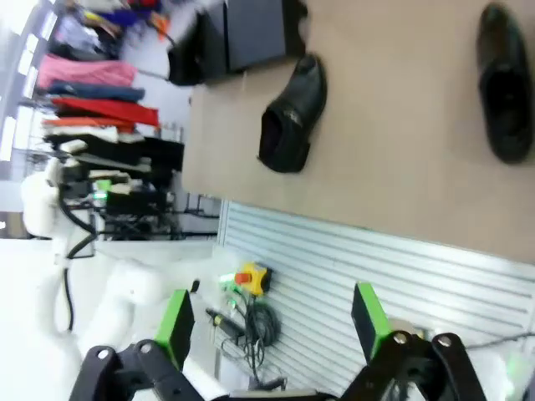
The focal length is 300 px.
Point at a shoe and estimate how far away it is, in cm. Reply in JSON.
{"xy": [290, 117], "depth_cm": 56.9}
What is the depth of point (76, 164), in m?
0.661
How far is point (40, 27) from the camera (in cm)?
393.5
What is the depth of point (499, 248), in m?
0.350
